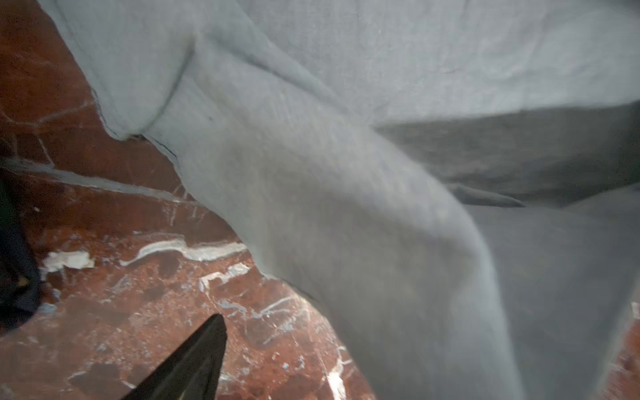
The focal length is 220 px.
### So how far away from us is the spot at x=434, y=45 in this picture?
Approximately 4.9 inches.

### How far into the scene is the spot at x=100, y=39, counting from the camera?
Approximately 5.2 inches.

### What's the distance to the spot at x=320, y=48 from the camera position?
Approximately 5.1 inches.

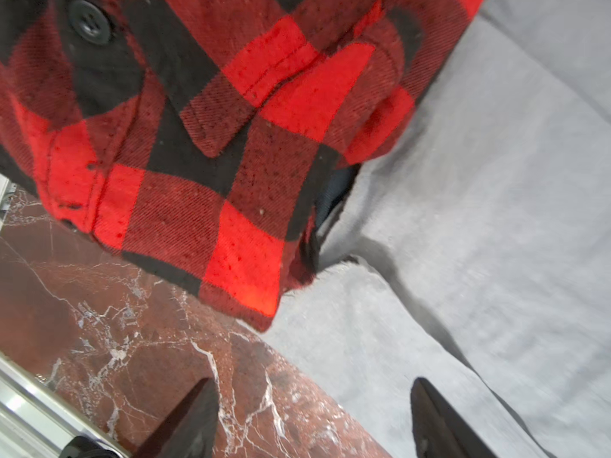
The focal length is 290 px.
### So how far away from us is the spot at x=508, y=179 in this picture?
Approximately 6.7 inches.

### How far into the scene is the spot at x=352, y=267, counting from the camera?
Approximately 6.8 inches.

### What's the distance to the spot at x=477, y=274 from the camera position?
Approximately 7.0 inches.

